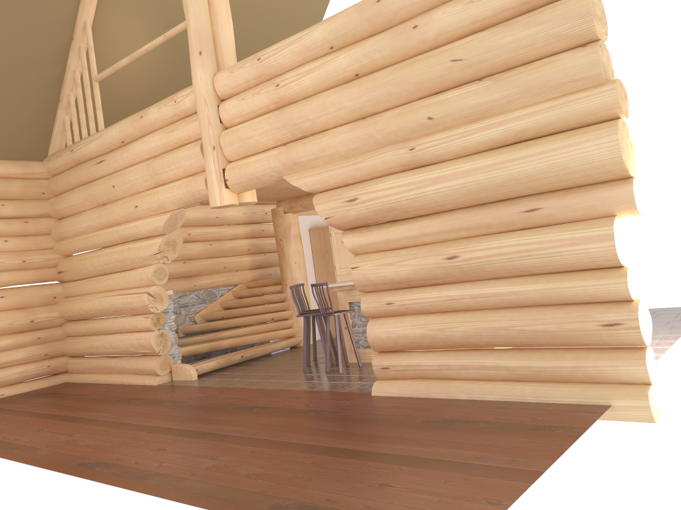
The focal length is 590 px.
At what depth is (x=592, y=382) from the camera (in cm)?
534

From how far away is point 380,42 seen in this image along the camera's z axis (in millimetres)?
6528

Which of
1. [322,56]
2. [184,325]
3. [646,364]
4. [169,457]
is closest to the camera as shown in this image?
[646,364]

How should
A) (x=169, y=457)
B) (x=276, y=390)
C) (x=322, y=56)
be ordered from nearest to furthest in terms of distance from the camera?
1. (x=169, y=457)
2. (x=322, y=56)
3. (x=276, y=390)

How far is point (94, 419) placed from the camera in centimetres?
761

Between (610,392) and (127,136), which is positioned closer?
(610,392)

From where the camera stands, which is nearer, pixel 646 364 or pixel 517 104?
pixel 646 364

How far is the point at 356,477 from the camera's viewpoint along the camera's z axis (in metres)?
4.24

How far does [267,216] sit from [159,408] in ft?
21.6

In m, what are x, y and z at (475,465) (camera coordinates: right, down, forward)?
(0.95, 1.49, 4.17)

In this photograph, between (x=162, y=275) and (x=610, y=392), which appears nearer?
(x=610, y=392)

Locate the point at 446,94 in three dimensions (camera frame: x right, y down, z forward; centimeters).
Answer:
(109, -165, 605)

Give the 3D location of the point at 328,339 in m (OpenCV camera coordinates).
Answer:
(-0.18, 1.24, 8.71)

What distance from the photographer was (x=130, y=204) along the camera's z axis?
979cm

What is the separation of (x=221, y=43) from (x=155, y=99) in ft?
15.5

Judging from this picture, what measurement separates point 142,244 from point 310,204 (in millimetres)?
3416

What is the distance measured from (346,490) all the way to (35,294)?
9.44 metres

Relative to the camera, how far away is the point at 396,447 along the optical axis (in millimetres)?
4788

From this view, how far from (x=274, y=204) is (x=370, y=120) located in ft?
25.0

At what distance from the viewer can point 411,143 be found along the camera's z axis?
637 cm

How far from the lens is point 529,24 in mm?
5422

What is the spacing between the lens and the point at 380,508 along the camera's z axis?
3.67 m

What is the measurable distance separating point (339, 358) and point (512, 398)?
3.25 m
